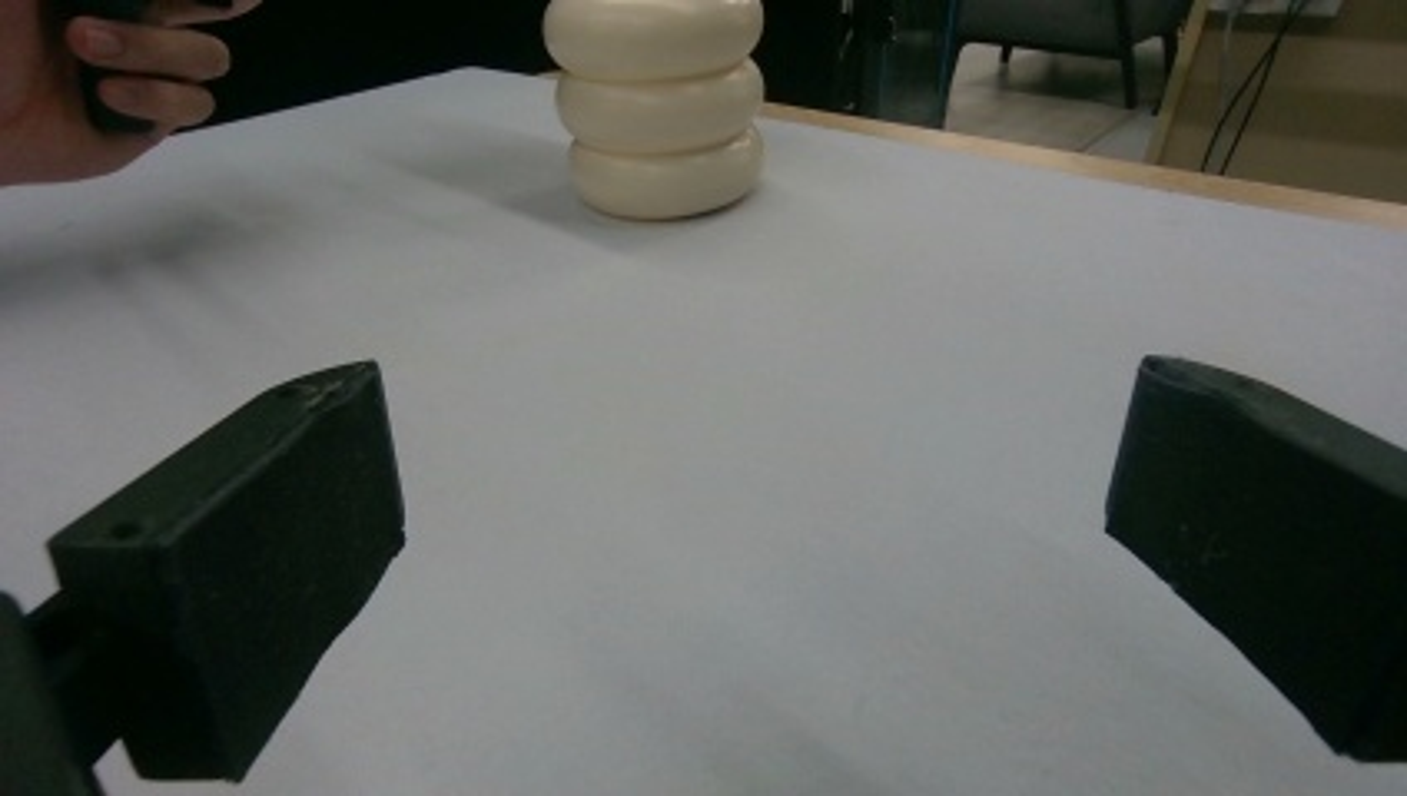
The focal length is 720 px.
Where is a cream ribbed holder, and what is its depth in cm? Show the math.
Location: (662, 77)
Endpoints: (559, 109), (758, 109)
Span in the image = 758 - 559 = 199 px
Physical span: about 9.4 cm
Depth = focal length * physical span / span in the image = 720 * 9.4 / 199 = 34.0 cm
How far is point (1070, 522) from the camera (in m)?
0.184
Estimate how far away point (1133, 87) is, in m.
2.934
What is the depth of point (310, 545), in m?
0.071
